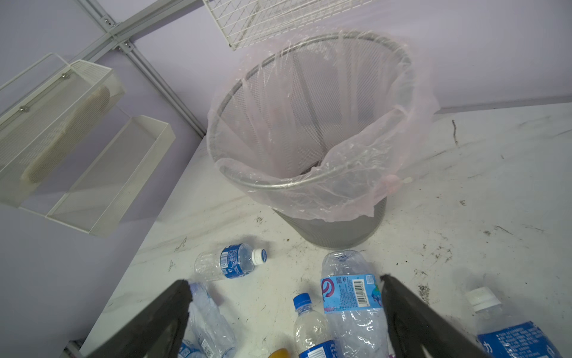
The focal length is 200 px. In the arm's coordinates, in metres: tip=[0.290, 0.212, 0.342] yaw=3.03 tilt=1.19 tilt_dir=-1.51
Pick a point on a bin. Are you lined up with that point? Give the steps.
Bin: pixel (309, 183)
Going straight down, the gripper lands at: (357, 329)
Gap right in the picture: about 0.008 m, after correcting for the viewing angle (in raw pixels, the point is left of the landing spot)
Gap up in the picture: about 0.088 m
Picture right, in the arm's axes = (cos(yaw), sin(yaw)) = (cos(3.03), sin(3.03)) = (-0.994, 0.111)
Picture up, in the arm's axes = (-sin(yaw), cos(yaw)) = (-0.111, -0.994)
Move = gap right * picture right + gap up * picture up = 0.008 * (-0.994, 0.111) + 0.088 * (-0.111, -0.994) = (-0.018, -0.087) m
Goal = tip + move = (0.290, 0.212) + (-0.018, -0.087) = (0.272, 0.125) m
Length of the move = sqrt((-0.018)^2 + (-0.087)^2) = 0.089 m
Lined up (within 0.02 m)? 0.089 >= 0.02, so no
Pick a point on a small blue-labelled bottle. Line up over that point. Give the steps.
Small blue-labelled bottle: pixel (231, 262)
Going straight down, the gripper lands at: (357, 329)
Gap right in the picture: about -0.223 m
Gap up in the picture: about 0.114 m
Picture right, in the arm's axes = (cos(yaw), sin(yaw)) = (cos(3.03), sin(3.03)) = (-0.994, 0.111)
Picture up, in the arm's axes = (-sin(yaw), cos(yaw)) = (-0.111, -0.994)
Move = gap right * picture right + gap up * picture up = -0.223 * (-0.994, 0.111) + 0.114 * (-0.111, -0.994) = (0.209, -0.138) m
Goal = tip + move = (0.290, 0.212) + (0.209, -0.138) = (0.499, 0.074) m
Length of the move = sqrt(0.209^2 + (-0.138)^2) = 0.250 m
Already lined up (within 0.02 m)? 0.250 >= 0.02, so no
